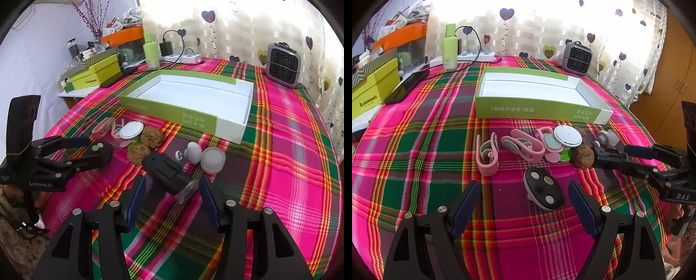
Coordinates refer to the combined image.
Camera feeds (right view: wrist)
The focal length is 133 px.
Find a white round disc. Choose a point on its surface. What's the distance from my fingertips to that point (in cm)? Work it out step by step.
Where the fingertips would meet: at (523, 181), depth ~ 13.1 cm
White round disc: at (568, 136), depth ~ 14.1 cm
Forward = object depth - fingertip depth = 14.1 - 13.1 = 1.0 cm
Right of the fingertips ~ 4.9 cm
Down from the fingertips ~ -4.6 cm
Distance = sqrt(forward**2 + right**2 + down**2) = sqrt(1.0**2 + 4.9**2 + (-4.6)**2) = 6.8 cm
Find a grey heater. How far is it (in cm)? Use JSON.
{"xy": [577, 57], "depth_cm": 39.2}
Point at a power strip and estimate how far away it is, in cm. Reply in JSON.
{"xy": [481, 57], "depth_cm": 36.9}
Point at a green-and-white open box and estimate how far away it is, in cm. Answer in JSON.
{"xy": [539, 110], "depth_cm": 18.4}
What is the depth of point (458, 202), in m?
0.078
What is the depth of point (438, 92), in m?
0.218
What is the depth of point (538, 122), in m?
0.195
